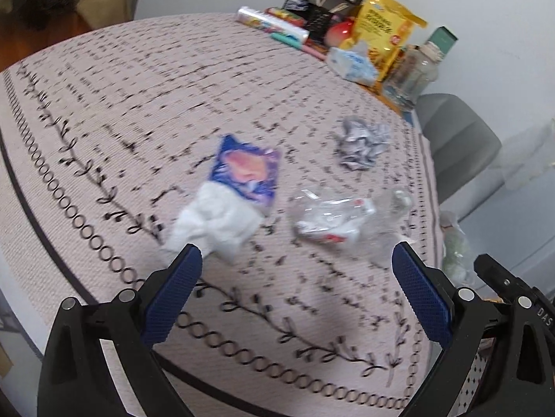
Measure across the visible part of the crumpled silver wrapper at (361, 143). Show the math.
True span ≈ 6.3 cm
Endpoints: (355, 169), (368, 122)
Apparent span = √((368 - 355)² + (169 - 122)²) = 49 px
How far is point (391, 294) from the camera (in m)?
0.198
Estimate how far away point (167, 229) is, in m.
0.148
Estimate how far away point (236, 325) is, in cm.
12.9
